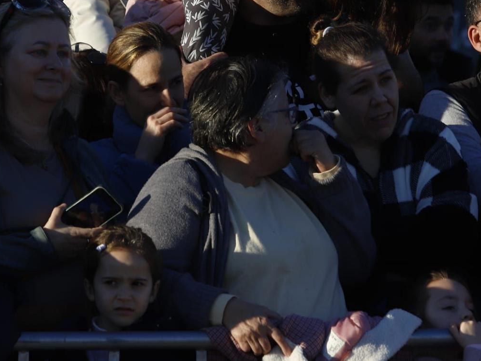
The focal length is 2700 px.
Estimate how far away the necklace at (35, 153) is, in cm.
921.9
